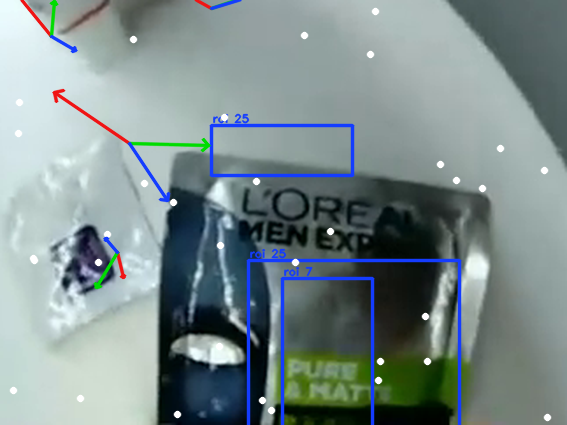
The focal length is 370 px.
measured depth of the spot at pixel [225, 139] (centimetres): 13.3
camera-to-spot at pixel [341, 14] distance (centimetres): 14.9
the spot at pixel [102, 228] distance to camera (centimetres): 12.2
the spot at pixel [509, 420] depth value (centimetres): 11.7
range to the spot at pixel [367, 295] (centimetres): 11.4
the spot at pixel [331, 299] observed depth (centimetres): 11.3
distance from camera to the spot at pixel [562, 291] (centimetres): 13.0
